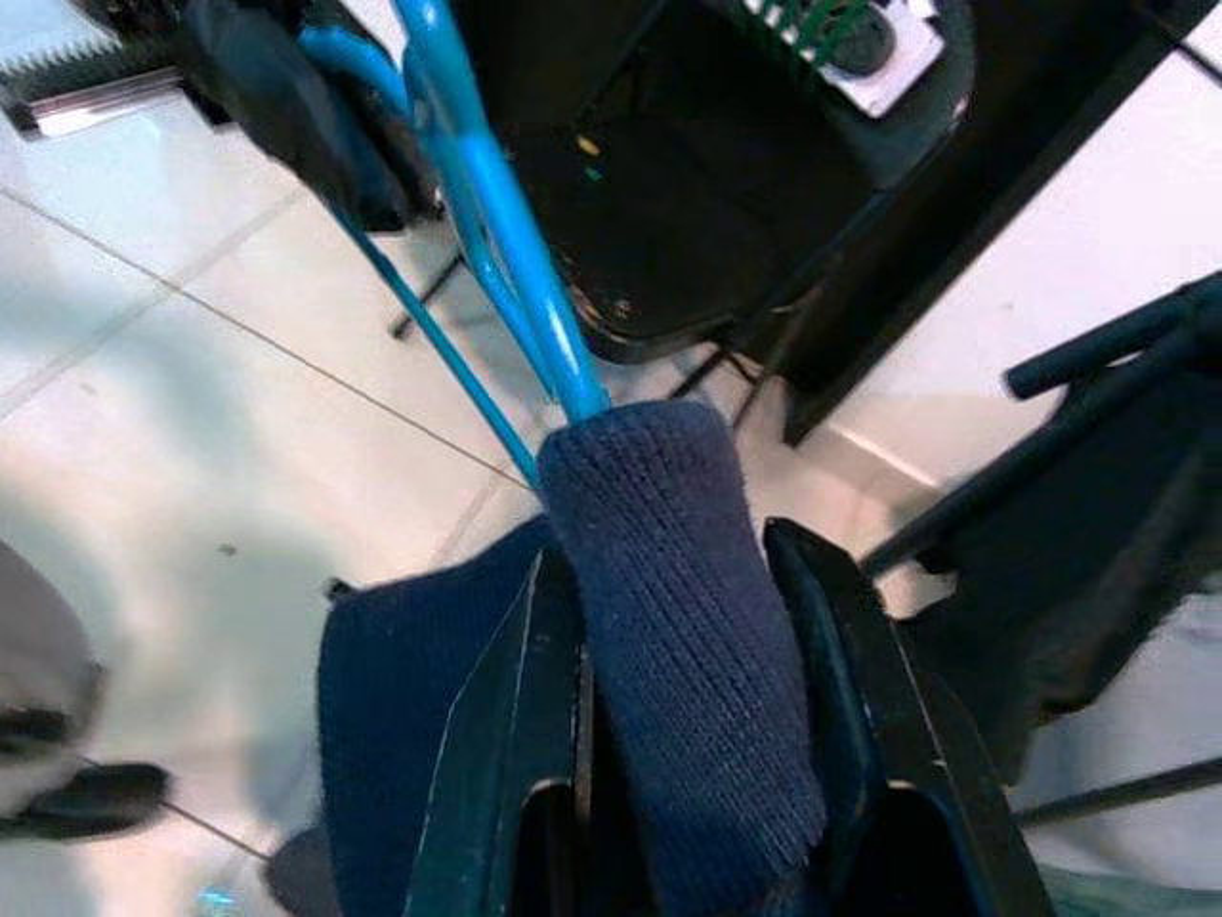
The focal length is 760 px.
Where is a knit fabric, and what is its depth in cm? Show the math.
Position in the image: (694, 648)
Endpoints: (600, 689), (793, 634)
Apparent size = sqrt((793 - 600)**2 + (689 - 634)**2) = 201 px
Real size ~ 2.0 cm
Depth = focal length * real size / apparent size = 760 * 2.0 / 201 = 7.6 cm
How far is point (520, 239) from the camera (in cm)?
8.5
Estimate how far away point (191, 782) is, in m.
0.705
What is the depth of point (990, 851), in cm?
6.0
